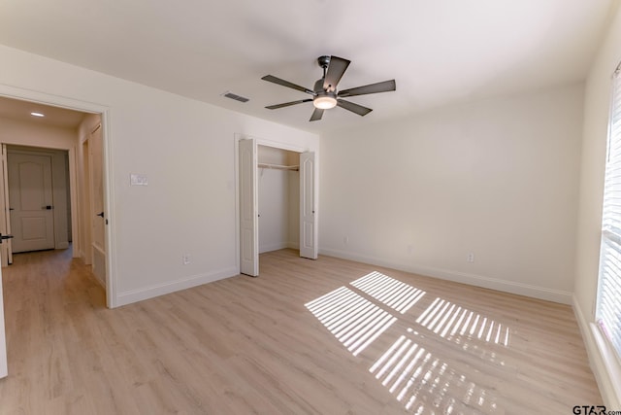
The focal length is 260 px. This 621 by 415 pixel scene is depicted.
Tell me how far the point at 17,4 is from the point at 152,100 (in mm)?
1444

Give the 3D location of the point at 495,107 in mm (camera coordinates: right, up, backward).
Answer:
(2486, 1344, -3525)

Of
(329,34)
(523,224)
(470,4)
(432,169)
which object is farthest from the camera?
(432,169)

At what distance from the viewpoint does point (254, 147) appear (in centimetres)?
398

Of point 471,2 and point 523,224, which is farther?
point 523,224

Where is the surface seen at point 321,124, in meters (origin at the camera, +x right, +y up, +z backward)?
(0.21, 1.53, -4.87)

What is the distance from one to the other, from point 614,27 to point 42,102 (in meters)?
4.85

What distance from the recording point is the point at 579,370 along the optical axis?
6.38 ft

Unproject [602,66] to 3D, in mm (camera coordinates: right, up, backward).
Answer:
(2492, 1202, -2240)

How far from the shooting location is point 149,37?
2.19 metres

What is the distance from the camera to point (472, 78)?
2922 mm

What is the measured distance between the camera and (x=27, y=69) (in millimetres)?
2451

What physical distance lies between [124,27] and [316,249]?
4.23 m

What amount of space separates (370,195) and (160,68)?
11.9ft

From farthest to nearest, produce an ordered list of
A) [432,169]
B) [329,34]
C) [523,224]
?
1. [432,169]
2. [523,224]
3. [329,34]

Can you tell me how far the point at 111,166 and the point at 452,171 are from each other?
14.7 ft

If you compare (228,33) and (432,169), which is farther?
(432,169)

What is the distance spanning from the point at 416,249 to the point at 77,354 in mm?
4273

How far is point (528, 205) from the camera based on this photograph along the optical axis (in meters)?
3.34

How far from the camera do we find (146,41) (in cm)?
225

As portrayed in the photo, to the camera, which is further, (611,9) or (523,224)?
(523,224)

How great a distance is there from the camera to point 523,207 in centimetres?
337

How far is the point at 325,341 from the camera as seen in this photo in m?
2.35
